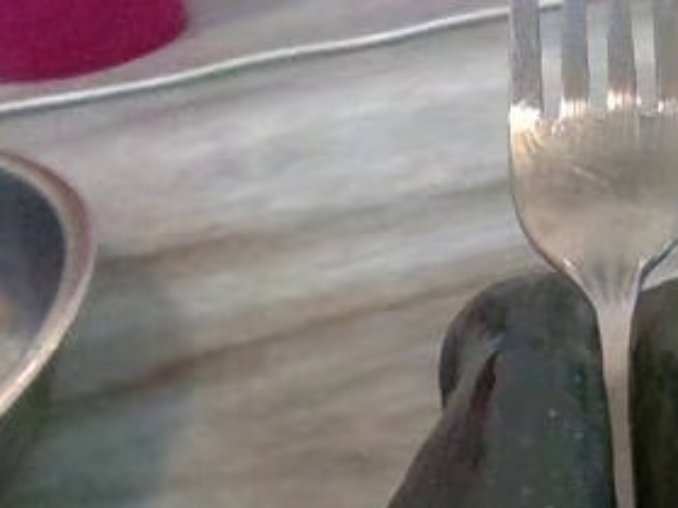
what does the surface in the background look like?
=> greyish and streaky, like wood grain
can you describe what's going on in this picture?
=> a gripper with dark fingers is holding a metal fork upright on the right side. part of a round, rimmed object shows at the left edge, and something magenta is in the top left corner. the background is a blurry, streaky greyish surface.
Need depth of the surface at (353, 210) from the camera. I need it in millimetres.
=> 222
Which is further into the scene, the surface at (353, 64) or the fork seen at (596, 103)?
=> surface at (353, 64)
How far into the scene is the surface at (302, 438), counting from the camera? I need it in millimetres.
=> 159
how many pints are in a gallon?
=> there are 8 pints in a gallon.
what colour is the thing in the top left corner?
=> it's a deep pinkish magenta.
